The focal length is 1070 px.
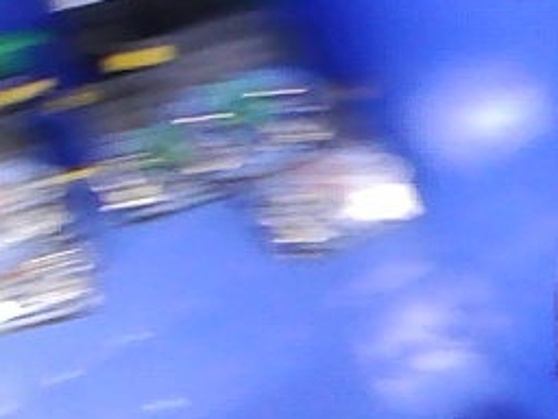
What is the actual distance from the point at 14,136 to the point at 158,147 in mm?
46

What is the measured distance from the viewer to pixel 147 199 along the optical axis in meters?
0.283

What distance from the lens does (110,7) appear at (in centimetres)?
27.1

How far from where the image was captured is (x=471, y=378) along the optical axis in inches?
12.85

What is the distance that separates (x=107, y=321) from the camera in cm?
30.6

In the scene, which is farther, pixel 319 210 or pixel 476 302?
pixel 476 302

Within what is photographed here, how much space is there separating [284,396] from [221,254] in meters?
0.044

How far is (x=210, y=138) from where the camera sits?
269 millimetres

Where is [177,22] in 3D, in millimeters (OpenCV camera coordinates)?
(-24, -45, 258)

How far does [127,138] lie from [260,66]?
4.3 cm

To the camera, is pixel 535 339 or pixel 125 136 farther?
pixel 535 339

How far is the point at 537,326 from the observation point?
12.29 inches

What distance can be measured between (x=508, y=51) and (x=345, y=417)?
0.134 meters

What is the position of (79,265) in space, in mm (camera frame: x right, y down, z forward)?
(-52, 15, 278)

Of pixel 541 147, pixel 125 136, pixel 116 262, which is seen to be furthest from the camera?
pixel 116 262

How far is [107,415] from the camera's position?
30.8 centimetres

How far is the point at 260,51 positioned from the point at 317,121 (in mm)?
23

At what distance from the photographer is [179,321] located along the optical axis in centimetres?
31.0

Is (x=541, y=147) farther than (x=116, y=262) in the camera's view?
No

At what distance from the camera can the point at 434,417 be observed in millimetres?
324

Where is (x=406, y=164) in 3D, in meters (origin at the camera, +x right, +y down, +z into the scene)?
(0.035, -0.012, 0.299)

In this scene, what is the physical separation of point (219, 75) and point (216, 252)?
71 mm

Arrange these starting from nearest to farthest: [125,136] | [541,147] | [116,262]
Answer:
[541,147] < [125,136] < [116,262]
